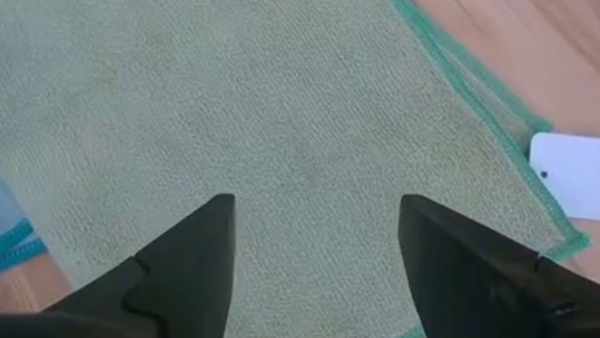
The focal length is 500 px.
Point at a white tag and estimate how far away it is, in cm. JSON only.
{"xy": [589, 179], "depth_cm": 21.7}
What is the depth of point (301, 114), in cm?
23.2
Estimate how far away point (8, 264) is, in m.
0.226
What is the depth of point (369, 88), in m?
0.232
